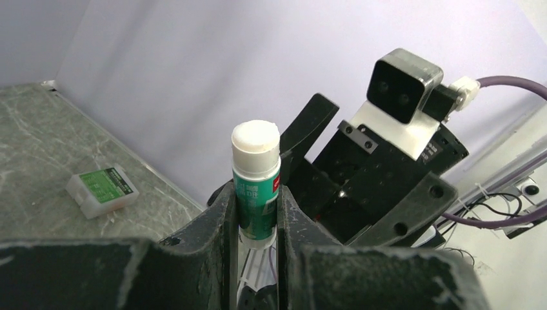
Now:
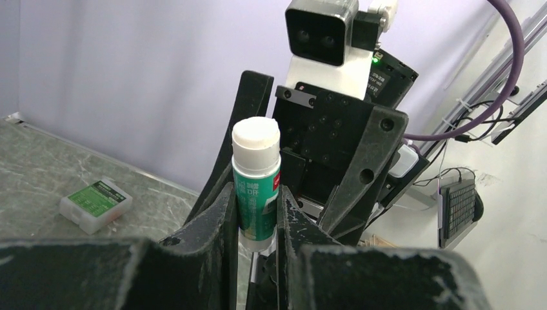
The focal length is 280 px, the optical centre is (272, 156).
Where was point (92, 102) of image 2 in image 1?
[127, 90]
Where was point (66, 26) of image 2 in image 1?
[129, 17]
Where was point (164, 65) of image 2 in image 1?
[208, 76]
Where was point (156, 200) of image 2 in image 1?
[159, 201]
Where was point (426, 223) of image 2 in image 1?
hidden
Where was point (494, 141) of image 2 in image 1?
[508, 235]
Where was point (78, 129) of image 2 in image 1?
[104, 111]
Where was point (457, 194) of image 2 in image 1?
hidden
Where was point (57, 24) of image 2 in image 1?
[121, 13]
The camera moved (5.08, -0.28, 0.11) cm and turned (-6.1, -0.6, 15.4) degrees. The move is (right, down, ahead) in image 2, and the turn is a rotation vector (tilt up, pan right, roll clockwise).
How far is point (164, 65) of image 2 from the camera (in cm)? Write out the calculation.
Same point in image 1: (208, 76)
Lens distortion: small
With the camera's turn undone = (208, 76) rotated by (6.1, 0.6, -15.4) degrees = (185, 64)
Parallax in x = 185 - 164 = 21 px
Pixels from centre = 185 - 272 = -87 px
Depth = (focal length * move right - pixels from centre * move ahead) / parallax = (280 * 5.08 - (-87) * 0.11) / 21 = (1422.4 - (-9.57)) / 21 = 1431.97 / 21 = 68.2 cm
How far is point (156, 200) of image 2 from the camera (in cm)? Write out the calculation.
Same point in image 1: (159, 201)
Lens distortion: small
With the camera's turn undone = (159, 201) rotated by (6.1, 0.6, -15.4) degrees = (176, 198)
Parallax in x = 176 - 156 = 20 px
Pixels from centre = 176 - 272 = -96 px
Depth = (focal length * move right - pixels from centre * move ahead) / parallax = (280 * 5.08 - (-96) * 0.11) / 20 = (1422.4 - (-10.56)) / 20 = 1432.96 / 20 = 71.6 cm
